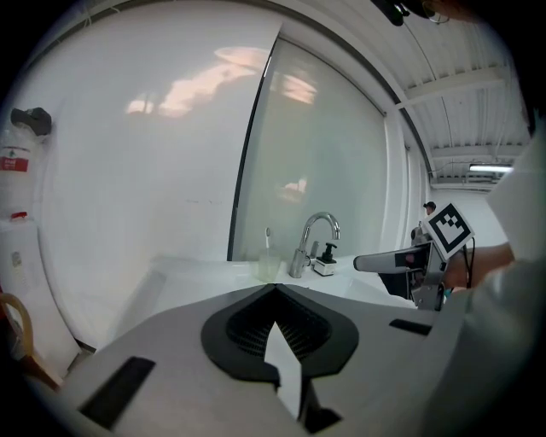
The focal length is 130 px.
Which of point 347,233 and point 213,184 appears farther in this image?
point 347,233

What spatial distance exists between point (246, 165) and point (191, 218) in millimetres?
348

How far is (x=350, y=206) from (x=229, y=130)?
88.7 centimetres

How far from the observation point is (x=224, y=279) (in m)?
0.373

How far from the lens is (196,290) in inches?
11.90

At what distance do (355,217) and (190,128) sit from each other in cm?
110.3

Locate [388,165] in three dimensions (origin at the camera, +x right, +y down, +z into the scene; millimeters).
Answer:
(1328, -616, 1129)

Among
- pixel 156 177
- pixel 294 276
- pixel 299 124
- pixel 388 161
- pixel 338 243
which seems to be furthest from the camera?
pixel 388 161

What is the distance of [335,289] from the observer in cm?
48.8

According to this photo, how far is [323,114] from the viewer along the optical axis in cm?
71.9

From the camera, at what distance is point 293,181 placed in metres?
0.661

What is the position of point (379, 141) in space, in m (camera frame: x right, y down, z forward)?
(1.149, -0.841, 1.040)

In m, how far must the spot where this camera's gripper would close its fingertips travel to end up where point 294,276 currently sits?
0.397

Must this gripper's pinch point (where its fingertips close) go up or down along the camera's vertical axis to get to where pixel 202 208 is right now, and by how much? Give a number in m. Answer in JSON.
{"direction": "up", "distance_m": 0.084}

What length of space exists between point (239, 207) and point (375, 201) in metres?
1.212

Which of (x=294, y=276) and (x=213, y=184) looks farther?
(x=294, y=276)

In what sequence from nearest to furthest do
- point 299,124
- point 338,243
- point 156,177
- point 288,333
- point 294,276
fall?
point 288,333 → point 156,177 → point 294,276 → point 299,124 → point 338,243

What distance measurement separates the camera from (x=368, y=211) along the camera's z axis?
3.208 ft

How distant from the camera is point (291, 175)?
65.4 cm

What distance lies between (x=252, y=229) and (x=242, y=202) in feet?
0.432

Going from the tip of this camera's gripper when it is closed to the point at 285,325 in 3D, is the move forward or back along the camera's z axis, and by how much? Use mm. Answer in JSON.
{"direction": "back", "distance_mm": 26}

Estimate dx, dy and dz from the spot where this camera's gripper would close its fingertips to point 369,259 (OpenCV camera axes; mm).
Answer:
(140, 10, 56)

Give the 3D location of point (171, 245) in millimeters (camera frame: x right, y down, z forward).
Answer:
(-320, 85, 340)

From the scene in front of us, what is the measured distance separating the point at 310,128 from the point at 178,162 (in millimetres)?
741

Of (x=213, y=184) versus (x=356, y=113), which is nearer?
(x=213, y=184)

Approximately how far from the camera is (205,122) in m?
0.342

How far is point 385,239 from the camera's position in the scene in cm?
115.0
